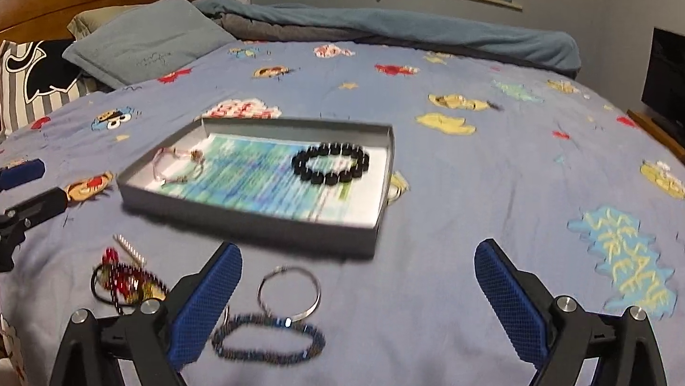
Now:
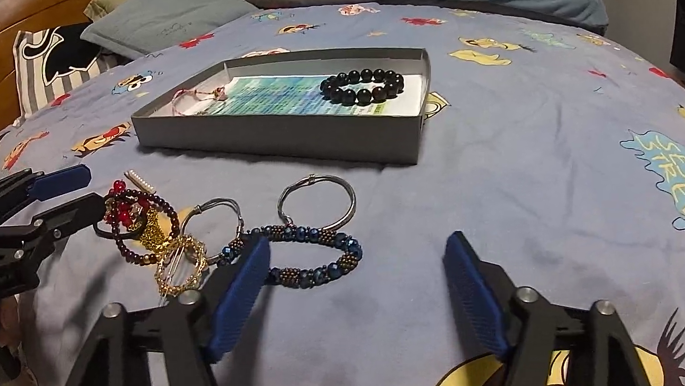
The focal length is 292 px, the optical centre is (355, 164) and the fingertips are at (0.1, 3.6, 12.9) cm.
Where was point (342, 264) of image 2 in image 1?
[311, 350]
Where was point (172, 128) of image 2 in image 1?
[156, 201]
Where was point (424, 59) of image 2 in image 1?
[390, 137]
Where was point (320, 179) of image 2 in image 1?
[291, 268]
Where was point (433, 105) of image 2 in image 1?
[394, 189]
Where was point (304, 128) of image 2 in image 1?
[276, 225]
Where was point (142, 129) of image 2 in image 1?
[127, 193]
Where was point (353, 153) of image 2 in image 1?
[318, 245]
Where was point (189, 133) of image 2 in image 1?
[173, 207]
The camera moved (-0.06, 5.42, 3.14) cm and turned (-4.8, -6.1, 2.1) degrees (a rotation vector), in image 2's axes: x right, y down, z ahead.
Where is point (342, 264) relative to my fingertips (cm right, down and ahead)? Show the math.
In image 1: (311, 350)
Lens distortion: too large to triangulate
Estimated depth ≈ 12.6 cm
Right of the camera ≈ -0.6 cm
Down from the camera ≈ 4.5 cm
Offset = (right, down, depth) - fingertips = (-0.6, 4.5, 12.6) - (0.1, 3.6, 12.9) = (-0.7, 0.9, -0.3) cm
If I closed now, would that point be between the fingertips? yes
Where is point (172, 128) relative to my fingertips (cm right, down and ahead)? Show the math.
In image 1: (156, 201)
Lens distortion: too large to triangulate
Estimated depth ≈ 22.5 cm
Right of the camera ≈ -16.5 cm
Down from the camera ≈ -3.2 cm
Offset = (right, down, depth) - fingertips = (-16.5, -3.2, 22.5) - (0.1, 3.6, 12.9) = (-16.6, -6.8, 9.6) cm
If I closed now, would that point be between the fingertips? no
